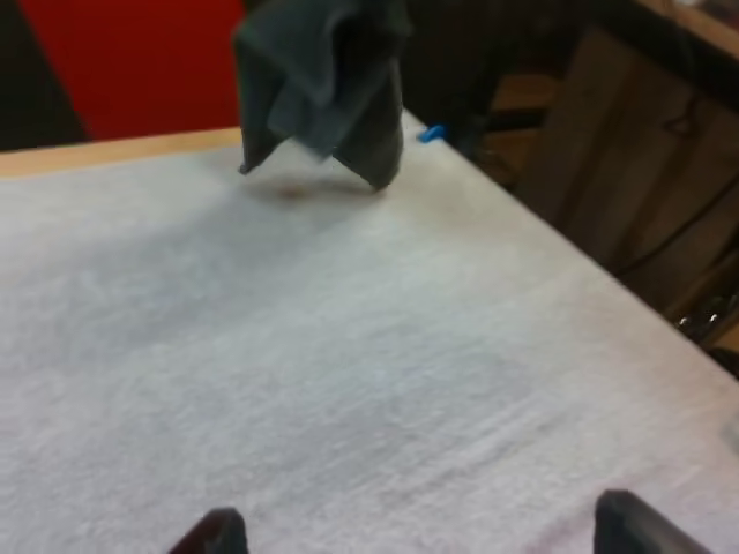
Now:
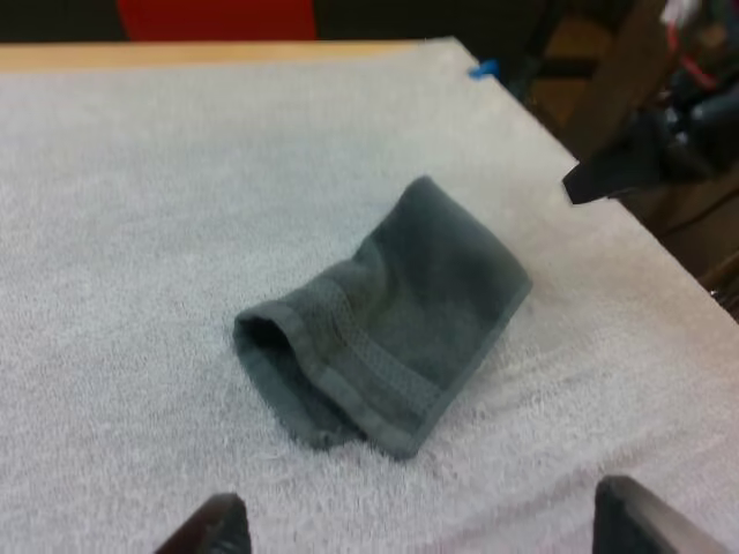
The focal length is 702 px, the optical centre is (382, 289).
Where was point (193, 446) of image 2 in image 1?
[174, 537]
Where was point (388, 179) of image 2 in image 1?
[349, 247]
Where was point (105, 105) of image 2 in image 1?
[67, 207]
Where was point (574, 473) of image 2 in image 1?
[557, 520]
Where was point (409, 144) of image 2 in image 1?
[366, 212]
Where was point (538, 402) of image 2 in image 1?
[515, 451]
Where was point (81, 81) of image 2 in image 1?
[41, 186]
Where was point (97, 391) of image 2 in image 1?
[75, 492]
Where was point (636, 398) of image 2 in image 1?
[611, 436]
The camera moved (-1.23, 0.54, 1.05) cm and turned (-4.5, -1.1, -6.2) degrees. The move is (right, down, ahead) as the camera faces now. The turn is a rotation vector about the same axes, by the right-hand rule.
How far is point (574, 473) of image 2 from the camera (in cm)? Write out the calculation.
In image 1: (557, 520)
Lens distortion: small
Without the rotation = (557, 520) rotated by (4.5, 1.1, 6.2) degrees = (545, 479)
Parallax in x = 545 − 574 = -29 px
Pixels from centre = 545 − 382 = 163 px
Depth = (focal length × move right − pixels from centre × move ahead) ÷ parallax = (702 × (-1.23) − 163 × 1.05) ÷ (-29) = (-863.46 − 171.15) ÷ (-29) = -1034.61 ÷ (-29) = 35.7 cm
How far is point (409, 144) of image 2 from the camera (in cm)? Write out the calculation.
In image 1: (366, 212)
Lens distortion: small
Without the rotation = (366, 212) rotated by (4.5, 1.1, 6.2) degrees = (391, 155)
Parallax in x = 391 − 409 = -18 px
Pixels from centre = 391 − 382 = 9 px
Depth = (focal length × move right − pixels from centre × move ahead) ÷ parallax = (702 × (-1.23) − 9 × 1.05) ÷ (-18) = (-863.46 − 9.45) ÷ (-18) = -872.91 ÷ (-18) = 48.5 cm
